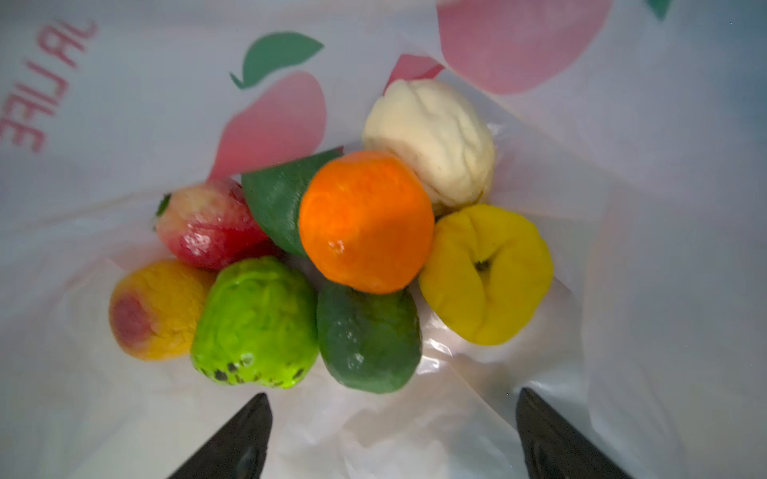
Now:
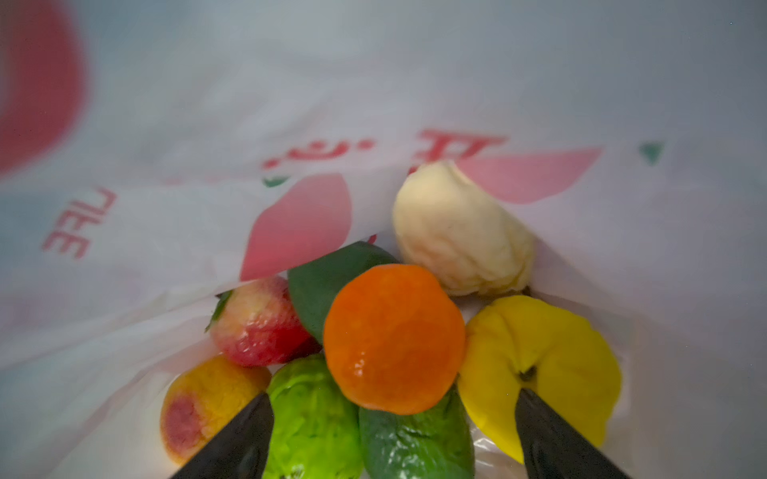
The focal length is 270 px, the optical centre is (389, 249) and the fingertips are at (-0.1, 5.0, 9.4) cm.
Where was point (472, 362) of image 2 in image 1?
[438, 253]
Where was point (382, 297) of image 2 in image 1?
[363, 177]
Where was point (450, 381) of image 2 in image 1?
[415, 263]
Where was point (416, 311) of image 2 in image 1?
[395, 192]
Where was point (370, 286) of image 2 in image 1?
[350, 168]
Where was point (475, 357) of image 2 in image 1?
[441, 248]
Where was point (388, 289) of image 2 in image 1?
[369, 171]
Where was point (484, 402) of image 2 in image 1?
[443, 284]
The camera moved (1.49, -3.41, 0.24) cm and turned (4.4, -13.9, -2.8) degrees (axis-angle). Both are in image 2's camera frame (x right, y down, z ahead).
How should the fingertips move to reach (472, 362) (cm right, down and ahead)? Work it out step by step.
Same point in image 1: (438, 253)
Lens distortion: small, but non-square pixels can throw off triangulation
Estimated depth ≈ 11.5 cm
Right of the camera ≈ 3.5 cm
Down from the camera ≈ 4.5 cm
Offset = (right, down, depth) − fingertips = (3.5, 4.5, 11.5) − (-0.1, 5.0, 9.4) = (3.6, -0.5, 2.1) cm
Between the fingers? no
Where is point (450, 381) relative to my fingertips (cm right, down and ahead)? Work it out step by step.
Same point in image 1: (415, 263)
Lens distortion: small, but non-square pixels can throw off triangulation
Estimated depth ≈ 11.0 cm
Right of the camera ≈ 2.5 cm
Down from the camera ≈ 5.0 cm
Offset = (right, down, depth) − fingertips = (2.5, 5.0, 11.0) − (-0.1, 5.0, 9.4) = (2.6, 0.0, 1.6) cm
Between the fingers? maybe
